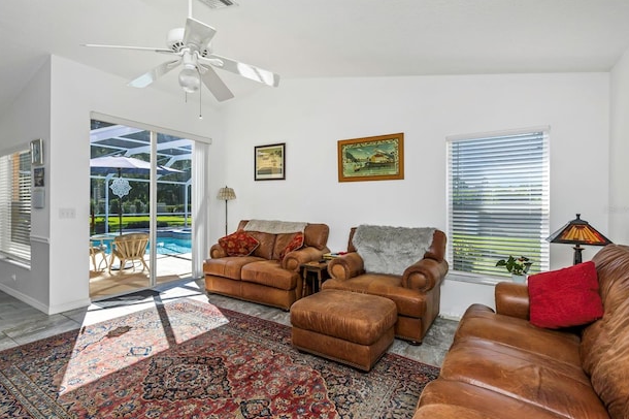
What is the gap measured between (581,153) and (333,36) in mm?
2561

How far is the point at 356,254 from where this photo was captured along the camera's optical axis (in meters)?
3.55

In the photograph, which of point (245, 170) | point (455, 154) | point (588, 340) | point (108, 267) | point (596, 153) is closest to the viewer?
point (588, 340)

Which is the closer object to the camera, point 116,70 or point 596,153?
point 596,153

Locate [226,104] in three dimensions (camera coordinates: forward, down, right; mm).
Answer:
(5425, -1826, -1537)

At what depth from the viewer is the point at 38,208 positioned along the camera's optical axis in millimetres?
3613

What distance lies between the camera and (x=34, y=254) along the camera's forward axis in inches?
146

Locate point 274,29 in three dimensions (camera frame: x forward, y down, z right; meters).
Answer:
(2.90, -1.67, -0.37)

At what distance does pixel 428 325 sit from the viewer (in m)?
2.98

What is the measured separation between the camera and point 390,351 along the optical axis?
267 cm

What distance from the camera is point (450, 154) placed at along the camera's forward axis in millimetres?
3599

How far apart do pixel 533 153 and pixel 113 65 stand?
4.84 metres

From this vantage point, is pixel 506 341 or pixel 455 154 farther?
pixel 455 154

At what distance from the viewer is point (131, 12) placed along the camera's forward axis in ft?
9.67

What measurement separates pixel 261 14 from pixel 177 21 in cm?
100

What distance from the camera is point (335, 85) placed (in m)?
4.32

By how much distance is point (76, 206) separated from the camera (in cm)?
366

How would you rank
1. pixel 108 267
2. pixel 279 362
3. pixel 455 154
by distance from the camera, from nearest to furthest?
1. pixel 279 362
2. pixel 455 154
3. pixel 108 267

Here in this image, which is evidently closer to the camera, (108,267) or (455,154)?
(455,154)

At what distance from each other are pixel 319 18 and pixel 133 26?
2.00 m

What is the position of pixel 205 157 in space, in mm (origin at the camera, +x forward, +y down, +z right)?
(5307, -891, -1857)

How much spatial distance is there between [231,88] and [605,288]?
4837mm

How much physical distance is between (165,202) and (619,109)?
208 inches
